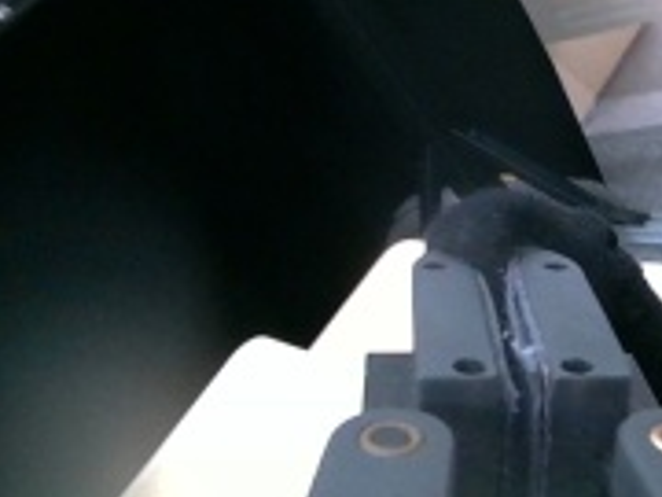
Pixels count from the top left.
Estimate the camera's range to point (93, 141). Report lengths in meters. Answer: 1.438
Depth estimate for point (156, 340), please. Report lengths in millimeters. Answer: 1526
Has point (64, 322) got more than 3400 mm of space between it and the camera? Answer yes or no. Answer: no
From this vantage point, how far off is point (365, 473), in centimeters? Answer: 6.6
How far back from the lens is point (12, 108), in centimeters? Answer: 136.4
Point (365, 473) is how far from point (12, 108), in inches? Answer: 55.8
